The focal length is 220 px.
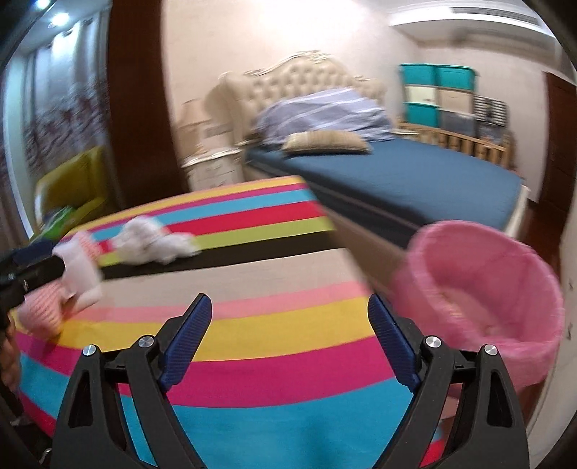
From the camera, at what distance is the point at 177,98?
5.004 feet

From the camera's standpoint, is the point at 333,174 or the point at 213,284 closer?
the point at 213,284

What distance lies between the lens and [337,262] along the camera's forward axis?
25.2 cm

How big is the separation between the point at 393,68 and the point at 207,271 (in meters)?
3.71

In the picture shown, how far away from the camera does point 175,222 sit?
1.269 ft

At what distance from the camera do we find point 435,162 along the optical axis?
112.2 centimetres

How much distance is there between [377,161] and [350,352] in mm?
1160

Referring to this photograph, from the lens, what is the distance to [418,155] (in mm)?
1263

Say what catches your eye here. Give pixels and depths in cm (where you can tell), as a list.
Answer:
- pink liner [480, 289]
- tissue [155, 245]: 26.6 cm

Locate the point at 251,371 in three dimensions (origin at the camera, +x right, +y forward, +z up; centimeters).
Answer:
(-3.1, 14.8, -10.4)

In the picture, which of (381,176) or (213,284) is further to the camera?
(381,176)

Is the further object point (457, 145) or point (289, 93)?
point (457, 145)

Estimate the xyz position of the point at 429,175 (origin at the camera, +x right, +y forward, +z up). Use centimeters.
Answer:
(67.2, 89.7, 30.5)

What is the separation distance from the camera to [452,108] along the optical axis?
1.99m

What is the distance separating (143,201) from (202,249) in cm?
71.7

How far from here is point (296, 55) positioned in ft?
5.73

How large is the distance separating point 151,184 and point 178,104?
1333 mm

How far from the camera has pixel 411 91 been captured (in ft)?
7.95
